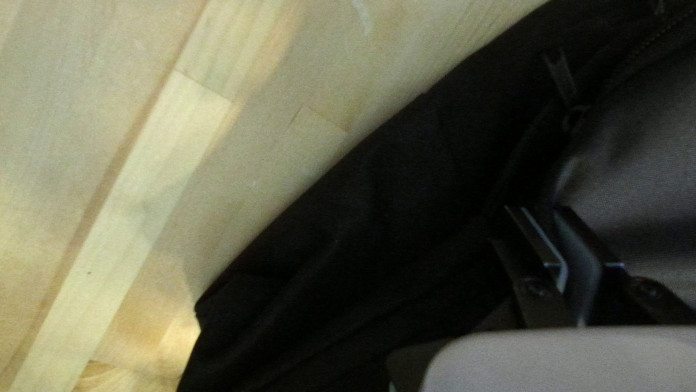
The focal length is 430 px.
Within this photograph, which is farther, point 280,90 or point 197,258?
point 197,258

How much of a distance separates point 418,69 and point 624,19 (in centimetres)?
11.8

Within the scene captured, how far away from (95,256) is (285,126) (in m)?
0.12

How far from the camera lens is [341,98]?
0.739 ft

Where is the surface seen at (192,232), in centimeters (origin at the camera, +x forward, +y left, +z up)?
(23.4, 8.4, -2.0)

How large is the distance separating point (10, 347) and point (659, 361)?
290 mm

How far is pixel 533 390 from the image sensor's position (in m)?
0.07

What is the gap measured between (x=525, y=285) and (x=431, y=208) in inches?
4.92

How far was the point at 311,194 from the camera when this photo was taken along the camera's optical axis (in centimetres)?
23.2

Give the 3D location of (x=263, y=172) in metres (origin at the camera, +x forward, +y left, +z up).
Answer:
(0.231, 0.045, 0.012)

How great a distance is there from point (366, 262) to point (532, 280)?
0.429 feet

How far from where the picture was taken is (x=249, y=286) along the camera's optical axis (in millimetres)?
238

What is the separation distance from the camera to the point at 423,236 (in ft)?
0.79

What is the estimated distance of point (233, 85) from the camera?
212 mm

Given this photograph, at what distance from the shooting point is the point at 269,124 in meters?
0.22

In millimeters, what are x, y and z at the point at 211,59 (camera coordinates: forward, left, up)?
(205, 64, 64)

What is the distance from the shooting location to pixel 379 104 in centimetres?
23.1

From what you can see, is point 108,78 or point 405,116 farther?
point 405,116

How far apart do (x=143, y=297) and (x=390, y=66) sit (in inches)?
7.25

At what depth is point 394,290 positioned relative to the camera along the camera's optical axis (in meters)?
0.24

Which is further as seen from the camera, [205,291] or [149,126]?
[205,291]
